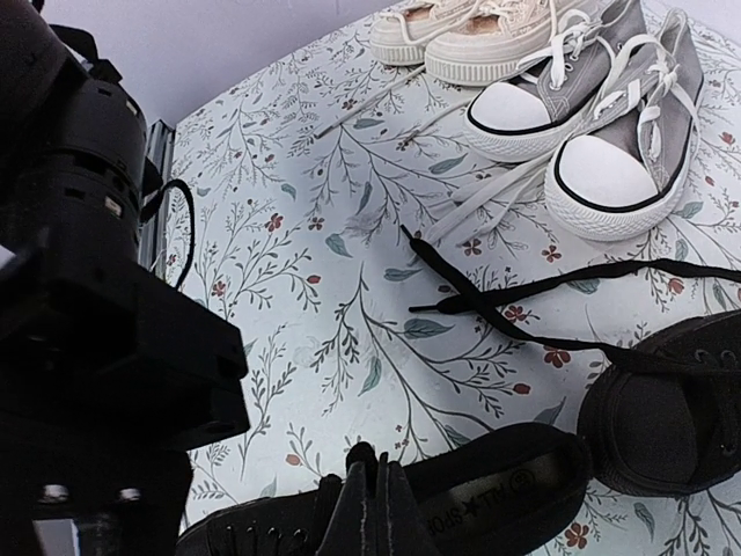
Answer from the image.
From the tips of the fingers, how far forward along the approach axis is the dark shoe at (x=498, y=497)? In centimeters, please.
2.2 centimeters
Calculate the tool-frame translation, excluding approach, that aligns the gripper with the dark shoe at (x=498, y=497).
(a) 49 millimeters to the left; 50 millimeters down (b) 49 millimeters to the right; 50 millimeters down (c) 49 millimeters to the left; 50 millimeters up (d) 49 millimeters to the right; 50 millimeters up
(b)
